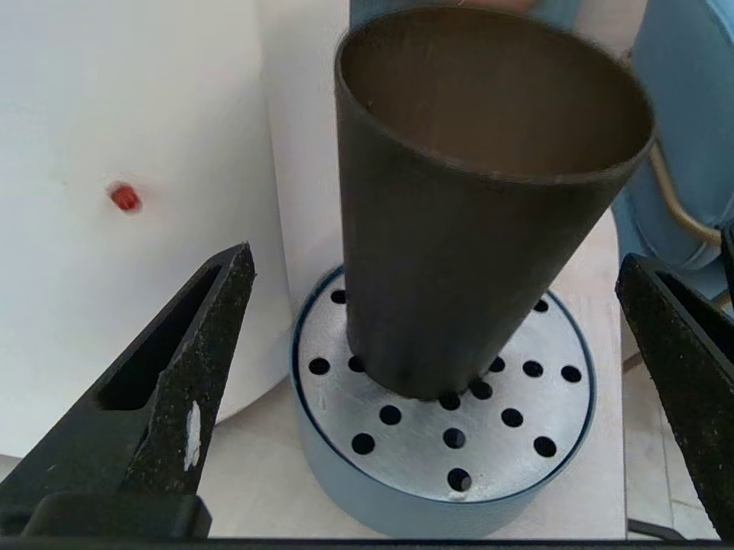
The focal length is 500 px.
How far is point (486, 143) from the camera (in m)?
0.160
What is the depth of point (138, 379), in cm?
9.0
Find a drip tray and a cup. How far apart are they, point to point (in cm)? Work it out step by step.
Drip tray: pixel (436, 490), depth ≈ 16.5 cm
Cup: pixel (467, 199), depth ≈ 10.3 cm
Gap across the image ≈ 8.6 cm
Depth gap = 16.5 - 10.3 = 6.2 cm
Distance = sqrt(gap across the image^2 + depth gap^2) = sqrt(8.6^2 + 6.2^2) = 10.6 cm
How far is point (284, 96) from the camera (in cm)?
14.6
